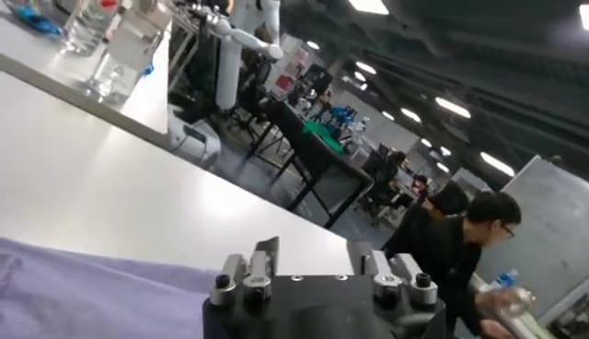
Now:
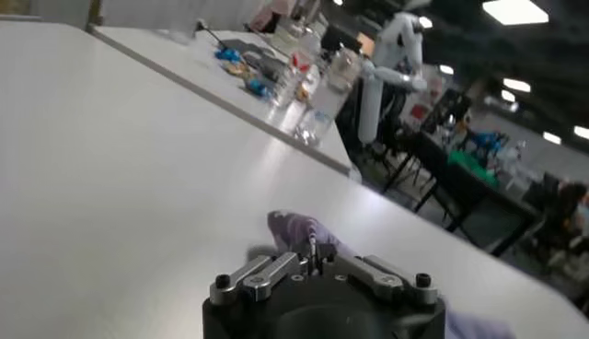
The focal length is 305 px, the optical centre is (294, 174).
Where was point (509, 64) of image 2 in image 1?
[361, 49]
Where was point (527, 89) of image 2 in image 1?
[373, 72]
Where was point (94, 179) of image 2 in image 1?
out of view
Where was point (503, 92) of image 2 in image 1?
[356, 73]
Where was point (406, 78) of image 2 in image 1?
[263, 44]
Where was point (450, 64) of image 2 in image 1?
[316, 41]
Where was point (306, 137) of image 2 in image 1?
[103, 93]
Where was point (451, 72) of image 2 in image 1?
[317, 48]
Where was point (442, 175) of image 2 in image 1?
[297, 144]
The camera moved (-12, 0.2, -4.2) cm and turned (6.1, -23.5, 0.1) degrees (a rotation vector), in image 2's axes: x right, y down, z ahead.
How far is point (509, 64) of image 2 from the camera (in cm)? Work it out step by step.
Match in image 1: (361, 49)
Lens distortion: small
Without the rotation = (361, 49) rotated by (-6.1, 23.5, -0.1) degrees = (508, 65)
Shift in x = 508 - 509 = -1 px, too small to triangulate
Depth ≈ 628.1 cm
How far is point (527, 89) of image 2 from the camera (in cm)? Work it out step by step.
Match in image 1: (373, 72)
Lens distortion: small
Without the rotation = (373, 72) rotated by (-6.1, 23.5, -0.1) degrees = (526, 89)
Shift in x = 526 - 527 = -1 px, too small to triangulate
Depth ≈ 631.6 cm
